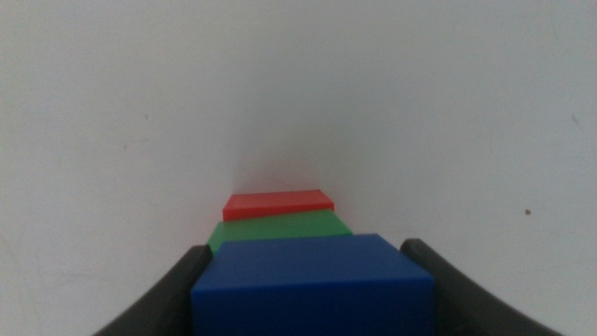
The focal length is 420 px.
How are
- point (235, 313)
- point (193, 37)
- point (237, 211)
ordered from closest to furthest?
point (235, 313), point (237, 211), point (193, 37)

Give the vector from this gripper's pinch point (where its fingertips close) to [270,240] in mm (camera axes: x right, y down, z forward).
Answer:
(-15, -5, 26)

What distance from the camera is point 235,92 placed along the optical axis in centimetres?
23.0

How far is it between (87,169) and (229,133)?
0.257ft

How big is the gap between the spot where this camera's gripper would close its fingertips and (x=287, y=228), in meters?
0.063

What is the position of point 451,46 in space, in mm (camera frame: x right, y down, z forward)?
(83, -69, 237)

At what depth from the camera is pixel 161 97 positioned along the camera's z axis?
228mm

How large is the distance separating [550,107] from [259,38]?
0.169 m

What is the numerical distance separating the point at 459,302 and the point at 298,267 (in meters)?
0.039

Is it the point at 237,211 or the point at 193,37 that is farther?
the point at 193,37

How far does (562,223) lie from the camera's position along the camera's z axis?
9.69 inches

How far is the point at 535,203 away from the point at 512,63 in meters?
0.081

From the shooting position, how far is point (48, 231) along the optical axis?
0.229 m

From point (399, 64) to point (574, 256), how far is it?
0.151 m

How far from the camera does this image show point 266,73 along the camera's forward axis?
231 mm

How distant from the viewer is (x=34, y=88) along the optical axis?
224 millimetres

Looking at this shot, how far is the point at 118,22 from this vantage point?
0.738 feet

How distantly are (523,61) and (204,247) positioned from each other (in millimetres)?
213

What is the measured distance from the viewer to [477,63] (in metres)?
0.238

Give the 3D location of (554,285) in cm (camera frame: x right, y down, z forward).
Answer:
(14.7, 6.7, 24.8)

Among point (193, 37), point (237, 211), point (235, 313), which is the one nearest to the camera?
point (235, 313)

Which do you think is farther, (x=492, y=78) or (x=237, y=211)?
(x=492, y=78)

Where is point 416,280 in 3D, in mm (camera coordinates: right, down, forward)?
(26, 25, 96)

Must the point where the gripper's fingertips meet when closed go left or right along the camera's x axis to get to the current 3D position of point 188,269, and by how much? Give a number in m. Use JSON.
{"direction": "left", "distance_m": 0.031}

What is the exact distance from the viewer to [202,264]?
0.344 feet

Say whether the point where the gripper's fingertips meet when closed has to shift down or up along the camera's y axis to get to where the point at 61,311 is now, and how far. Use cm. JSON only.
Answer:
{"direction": "down", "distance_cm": 4.9}

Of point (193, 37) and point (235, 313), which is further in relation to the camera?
point (193, 37)
